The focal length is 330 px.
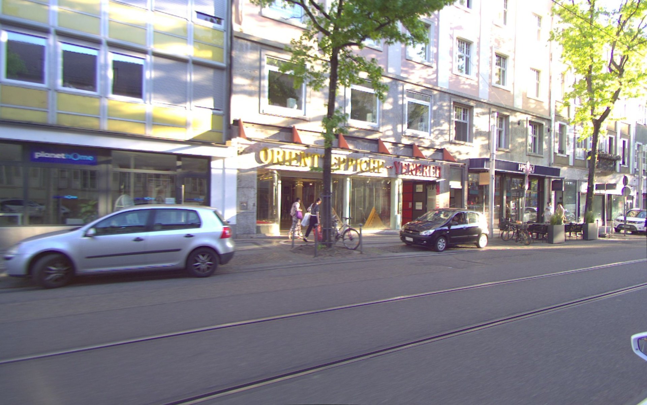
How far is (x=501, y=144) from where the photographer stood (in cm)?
2222

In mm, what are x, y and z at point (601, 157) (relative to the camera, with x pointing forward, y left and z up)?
(27314, -22681, 3723)

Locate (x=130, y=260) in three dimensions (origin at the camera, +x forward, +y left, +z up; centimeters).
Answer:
(646, 380, -103)

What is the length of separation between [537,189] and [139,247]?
26284mm

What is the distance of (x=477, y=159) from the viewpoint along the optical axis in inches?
765

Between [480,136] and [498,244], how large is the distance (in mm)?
9657

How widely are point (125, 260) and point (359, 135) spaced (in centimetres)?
1190

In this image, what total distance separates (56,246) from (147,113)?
22.4ft

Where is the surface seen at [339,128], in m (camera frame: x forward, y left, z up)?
(10.20, -0.42, 2.26)

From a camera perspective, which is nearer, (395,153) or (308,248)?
(308,248)

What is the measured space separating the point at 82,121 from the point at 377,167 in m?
12.0

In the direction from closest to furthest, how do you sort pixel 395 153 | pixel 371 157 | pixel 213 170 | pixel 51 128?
pixel 51 128
pixel 213 170
pixel 395 153
pixel 371 157

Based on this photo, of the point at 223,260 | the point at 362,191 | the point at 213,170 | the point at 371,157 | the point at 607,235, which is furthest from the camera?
the point at 362,191

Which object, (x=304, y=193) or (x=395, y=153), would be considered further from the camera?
(x=304, y=193)

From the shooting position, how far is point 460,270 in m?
7.64

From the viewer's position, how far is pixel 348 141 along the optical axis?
1572 centimetres

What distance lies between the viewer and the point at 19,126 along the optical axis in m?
9.63

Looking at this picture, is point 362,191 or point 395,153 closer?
point 395,153

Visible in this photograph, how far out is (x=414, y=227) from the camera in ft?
39.2

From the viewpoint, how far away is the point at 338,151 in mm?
15425

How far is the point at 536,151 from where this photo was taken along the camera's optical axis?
2372 cm

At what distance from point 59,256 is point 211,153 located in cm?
723

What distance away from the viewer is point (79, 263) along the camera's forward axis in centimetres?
616
